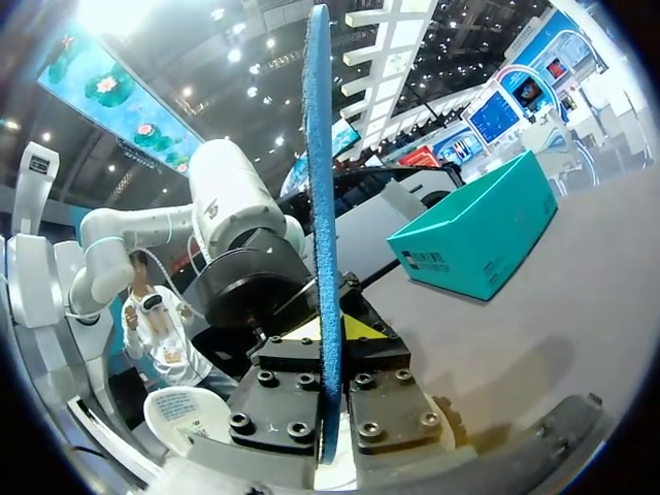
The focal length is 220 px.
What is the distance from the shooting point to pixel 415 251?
453mm

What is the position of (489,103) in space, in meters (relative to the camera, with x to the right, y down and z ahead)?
(4.495, -3.890, 4.263)

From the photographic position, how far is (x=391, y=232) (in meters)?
2.556

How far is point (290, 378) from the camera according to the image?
6.7cm

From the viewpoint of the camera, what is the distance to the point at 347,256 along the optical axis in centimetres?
253.3

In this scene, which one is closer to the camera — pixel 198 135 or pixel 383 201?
pixel 383 201

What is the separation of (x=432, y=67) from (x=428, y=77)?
18.23 inches

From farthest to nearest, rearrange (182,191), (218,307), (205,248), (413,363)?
(182,191), (413,363), (205,248), (218,307)

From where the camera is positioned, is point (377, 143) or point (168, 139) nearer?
point (168, 139)

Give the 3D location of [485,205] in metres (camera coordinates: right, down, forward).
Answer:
(0.224, -0.047, 0.268)

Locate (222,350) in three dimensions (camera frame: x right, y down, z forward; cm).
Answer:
(-144.5, 144.9, 227.8)

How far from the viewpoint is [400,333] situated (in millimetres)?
362

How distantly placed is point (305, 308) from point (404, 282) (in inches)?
20.35

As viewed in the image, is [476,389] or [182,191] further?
[182,191]

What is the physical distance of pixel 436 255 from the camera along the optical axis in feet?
1.182

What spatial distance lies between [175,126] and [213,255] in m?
5.885

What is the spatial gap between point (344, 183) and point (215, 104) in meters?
4.166

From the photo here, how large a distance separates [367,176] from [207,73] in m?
4.491

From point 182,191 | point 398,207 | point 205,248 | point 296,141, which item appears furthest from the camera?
point 296,141

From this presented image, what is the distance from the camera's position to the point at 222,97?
398.7cm

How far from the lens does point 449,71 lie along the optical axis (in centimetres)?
531.0

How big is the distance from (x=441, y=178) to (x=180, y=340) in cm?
323.3

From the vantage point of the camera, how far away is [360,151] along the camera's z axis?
6.926 metres
